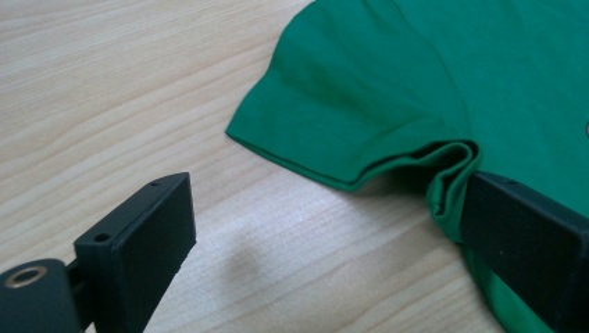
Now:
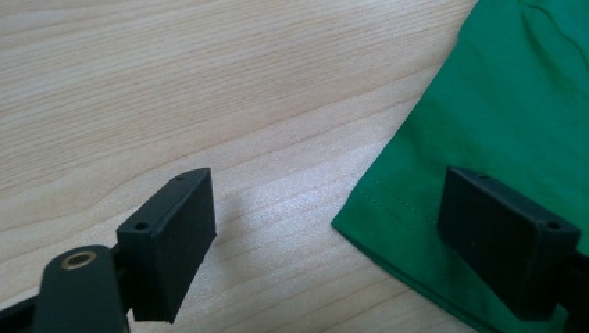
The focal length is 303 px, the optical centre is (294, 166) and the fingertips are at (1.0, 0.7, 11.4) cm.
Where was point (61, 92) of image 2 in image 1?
[22, 73]
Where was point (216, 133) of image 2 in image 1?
[143, 87]
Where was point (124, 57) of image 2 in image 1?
[73, 45]
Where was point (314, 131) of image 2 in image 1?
[215, 77]
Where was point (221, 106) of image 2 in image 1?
[147, 69]
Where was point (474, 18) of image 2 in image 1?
out of view
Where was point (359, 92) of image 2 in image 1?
[247, 49]
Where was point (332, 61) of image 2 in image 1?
[228, 32]
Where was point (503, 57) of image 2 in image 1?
[346, 14]
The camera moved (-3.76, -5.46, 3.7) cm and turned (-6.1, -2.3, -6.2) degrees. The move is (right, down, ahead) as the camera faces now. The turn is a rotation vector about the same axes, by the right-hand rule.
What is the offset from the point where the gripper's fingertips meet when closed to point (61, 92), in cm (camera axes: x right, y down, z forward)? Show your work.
In image 1: (22, 73)
Lens distortion: small
Without the rotation = (22, 73) rotated by (6.1, 2.3, 6.2) degrees = (45, 11)
Parallax in y = 11 − 92 = -81 px
Pixels from centre = 11 − 166 = -155 px
Depth = (focal length × move down − pixels from centre × move ahead) ÷ parallax = (303 × (-5.46) − (-155) × 3.7) ÷ (-81) = (-1654.38 − (-573.5)) ÷ (-81) = -1080.88 ÷ (-81) = 13.3 cm
Right of the camera ≈ -10.4 cm
Down from the camera ≈ -3.3 cm
From the fingertips = (right, down, depth) − fingertips = (-10.4, -3.3, 13.3) − (1.0, 0.7, 11.4) = (-11.4, -4.0, 1.9) cm
Between the fingers? no
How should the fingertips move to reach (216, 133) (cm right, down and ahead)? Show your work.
In image 1: (143, 87)
Lens distortion: small
Without the rotation = (143, 87) rotated by (6.1, 2.3, 6.2) degrees = (164, 38)
Parallax in y = 38 − 133 = -95 px
Pixels from centre = 38 − 166 = -128 px
Depth = (focal length × move down − pixels from centre × move ahead) ÷ parallax = (303 × (-5.46) − (-128) × 3.7) ÷ (-95) = (-1654.38 − (-473.6)) ÷ (-95) = -1180.78 ÷ (-95) = 12.4 cm
Right of the camera = (x − centre x) × depth ÷ focal length = (216 − 294) × 12.4 ÷ 303 = -3.2 cm
Down from the camera = (y − centre y) × depth ÷ focal length = (133 − 166) × 12.4 ÷ 303 = -1.4 cm
From the fingertips = (right, down, depth) − fingertips = (-3.2, -1.4, 12.4) − (1.0, 0.7, 11.4) = (-4.2, -2.1, 1.0) cm
Between the fingers? no
